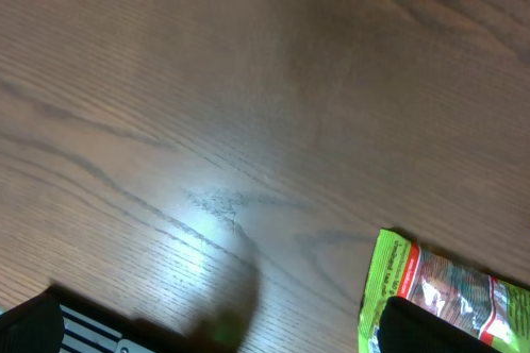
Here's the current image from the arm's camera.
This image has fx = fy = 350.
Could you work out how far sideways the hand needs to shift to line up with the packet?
Right: 24.1 centimetres
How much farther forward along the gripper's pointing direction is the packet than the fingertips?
14.7 centimetres
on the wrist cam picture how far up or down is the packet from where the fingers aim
Down: 14.9 centimetres
